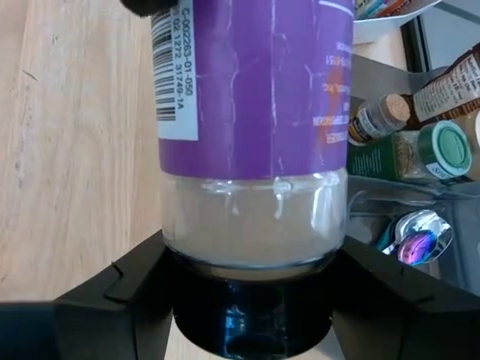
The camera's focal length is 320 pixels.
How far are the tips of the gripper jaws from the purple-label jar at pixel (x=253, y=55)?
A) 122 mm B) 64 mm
B) 64 mm
